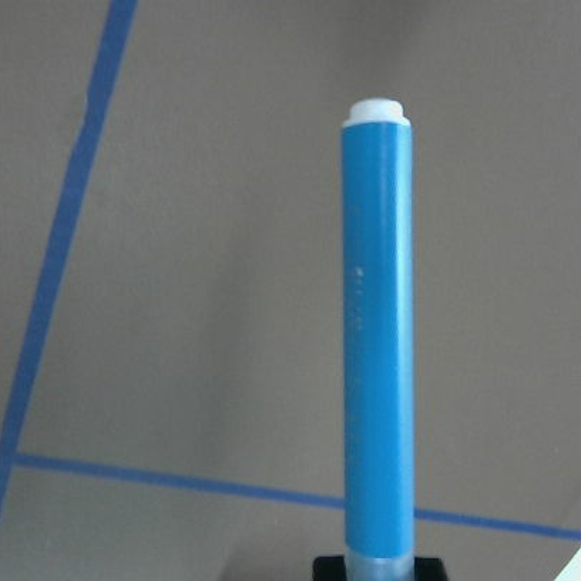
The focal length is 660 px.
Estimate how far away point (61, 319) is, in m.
0.33
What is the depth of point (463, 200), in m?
0.34
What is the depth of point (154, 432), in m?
0.37
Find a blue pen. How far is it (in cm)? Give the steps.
Position in the image: (375, 131)
Edges: (345, 340), (412, 340)
Span in pixels = 412 - 345 = 67 px
Physical span ≈ 1.4 cm
Distance from the camera = focal length × physical span / span in pixels = 660 × 1.4 / 67 = 13.8 cm
